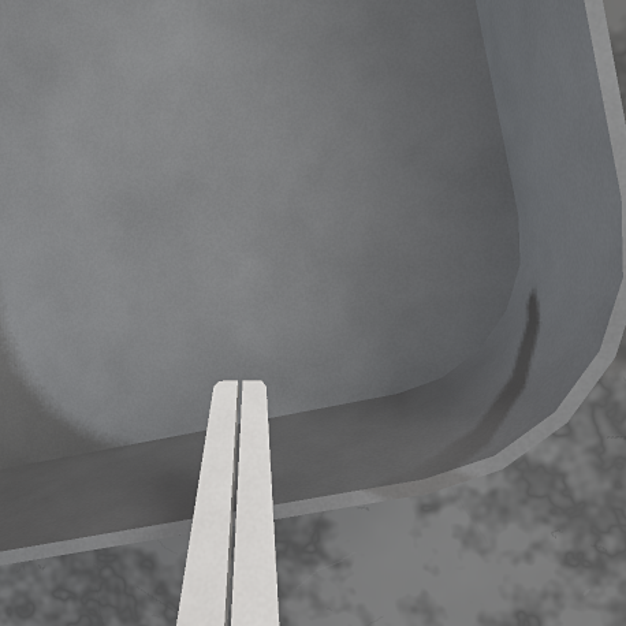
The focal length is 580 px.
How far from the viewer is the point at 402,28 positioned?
0.550 ft

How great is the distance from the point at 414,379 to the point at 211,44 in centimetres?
11.9

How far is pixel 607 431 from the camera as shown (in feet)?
0.59

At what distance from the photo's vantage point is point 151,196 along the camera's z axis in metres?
0.18

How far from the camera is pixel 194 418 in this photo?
18.6 centimetres

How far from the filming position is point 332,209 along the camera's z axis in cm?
17.5

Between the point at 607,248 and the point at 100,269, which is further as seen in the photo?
the point at 100,269

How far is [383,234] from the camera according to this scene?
0.575ft

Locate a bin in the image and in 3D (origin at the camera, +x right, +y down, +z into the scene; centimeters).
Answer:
(245, 211), at (-2.1, -3.1, 17.7)

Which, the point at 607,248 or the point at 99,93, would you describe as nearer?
the point at 607,248

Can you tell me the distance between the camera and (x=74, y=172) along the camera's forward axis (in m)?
0.18

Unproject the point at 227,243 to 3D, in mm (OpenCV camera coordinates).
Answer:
(-27, -21, 178)

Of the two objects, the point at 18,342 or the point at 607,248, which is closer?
the point at 607,248

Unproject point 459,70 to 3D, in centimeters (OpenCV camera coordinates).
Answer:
(4.3, -7.0, 16.8)

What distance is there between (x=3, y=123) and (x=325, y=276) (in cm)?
11.4

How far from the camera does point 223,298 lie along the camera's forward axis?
0.592ft

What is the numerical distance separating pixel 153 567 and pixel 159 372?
0.223ft

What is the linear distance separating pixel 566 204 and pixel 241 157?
0.09 m
